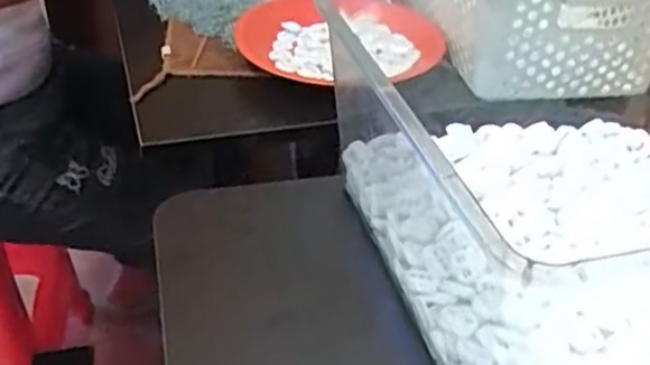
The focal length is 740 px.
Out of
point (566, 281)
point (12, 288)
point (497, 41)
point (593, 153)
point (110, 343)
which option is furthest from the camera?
point (110, 343)

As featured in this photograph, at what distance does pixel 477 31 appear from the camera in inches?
25.17

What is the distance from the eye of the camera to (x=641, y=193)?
53.6cm

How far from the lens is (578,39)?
0.632 meters

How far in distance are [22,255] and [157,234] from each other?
94.5cm

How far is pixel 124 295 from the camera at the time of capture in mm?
1456

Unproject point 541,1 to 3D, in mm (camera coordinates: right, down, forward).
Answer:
(178, -148, 598)

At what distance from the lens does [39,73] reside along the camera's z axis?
0.953 metres

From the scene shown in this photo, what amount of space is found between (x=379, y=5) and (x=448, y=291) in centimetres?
44.7

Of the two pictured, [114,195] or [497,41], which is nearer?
[497,41]

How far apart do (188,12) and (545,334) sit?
1.794ft

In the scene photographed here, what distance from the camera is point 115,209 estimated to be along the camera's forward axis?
3.006ft

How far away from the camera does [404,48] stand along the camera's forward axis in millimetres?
731

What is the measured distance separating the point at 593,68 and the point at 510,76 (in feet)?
0.264

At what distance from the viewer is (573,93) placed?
671 mm

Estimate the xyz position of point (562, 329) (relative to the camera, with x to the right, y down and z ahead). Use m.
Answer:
(0.132, 0.082, 0.413)

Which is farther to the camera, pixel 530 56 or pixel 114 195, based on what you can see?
pixel 114 195

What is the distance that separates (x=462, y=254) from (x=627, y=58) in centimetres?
31.6

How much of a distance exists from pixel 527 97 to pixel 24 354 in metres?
0.806

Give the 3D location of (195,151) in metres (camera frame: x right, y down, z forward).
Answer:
(-0.142, -0.034, 0.823)

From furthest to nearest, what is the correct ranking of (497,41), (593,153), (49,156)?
(49,156) > (497,41) > (593,153)

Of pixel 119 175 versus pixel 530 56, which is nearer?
pixel 530 56

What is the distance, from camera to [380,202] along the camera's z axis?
1.605 feet
